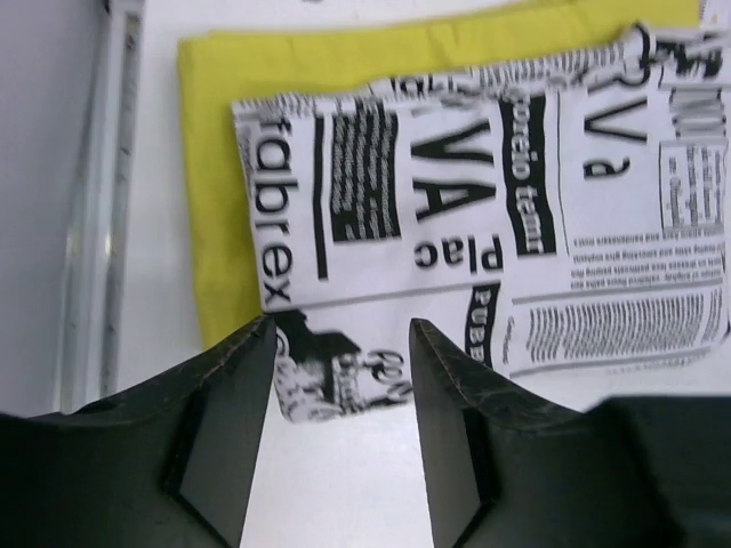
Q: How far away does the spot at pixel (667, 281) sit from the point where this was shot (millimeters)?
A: 301 millimeters
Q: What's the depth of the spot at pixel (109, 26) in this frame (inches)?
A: 11.4 inches
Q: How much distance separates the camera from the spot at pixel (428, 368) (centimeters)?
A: 10.3 centimeters
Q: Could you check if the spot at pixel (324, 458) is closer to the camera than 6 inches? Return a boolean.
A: false
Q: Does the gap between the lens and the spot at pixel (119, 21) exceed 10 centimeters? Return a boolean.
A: true
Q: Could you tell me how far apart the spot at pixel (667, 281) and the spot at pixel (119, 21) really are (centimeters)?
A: 40.4 centimeters
